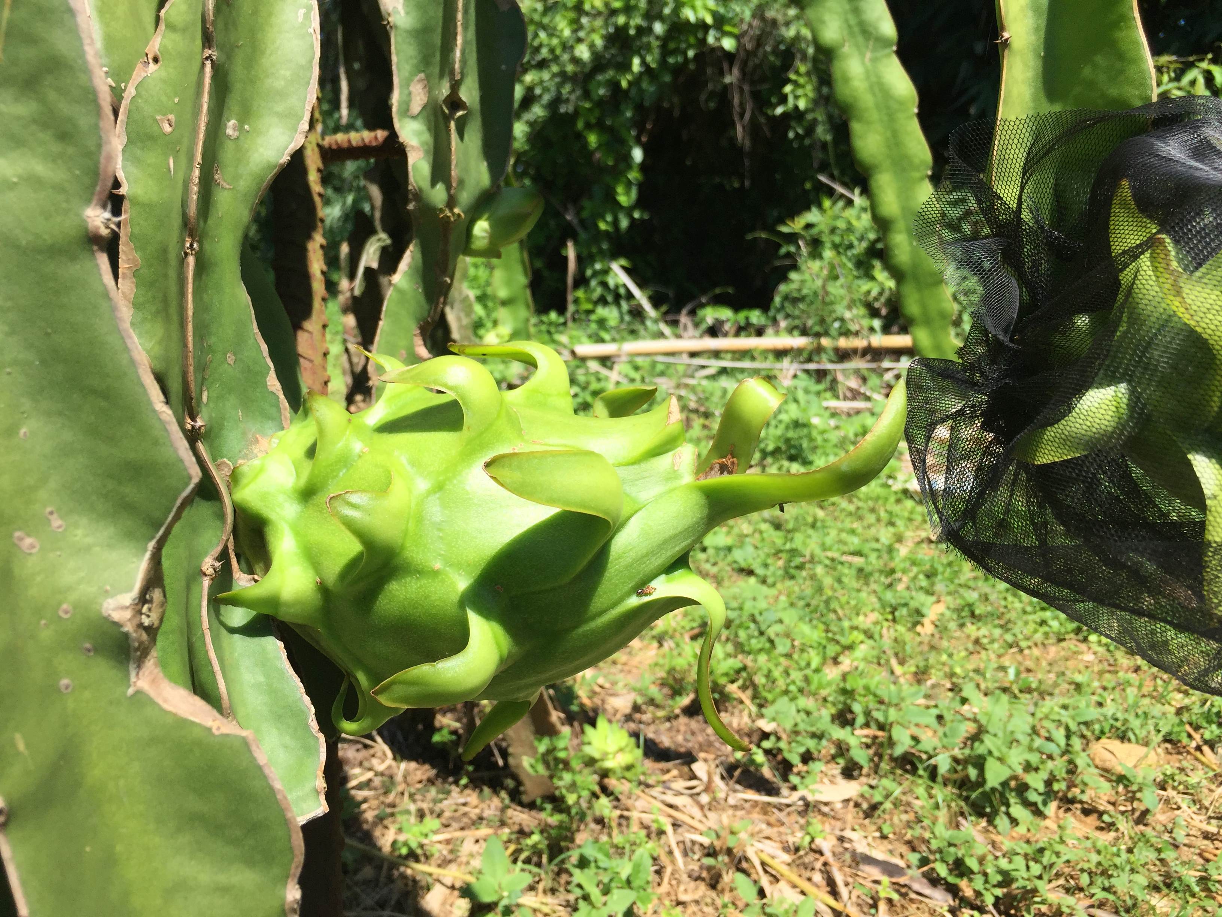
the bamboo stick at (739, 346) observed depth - 341.0 cm
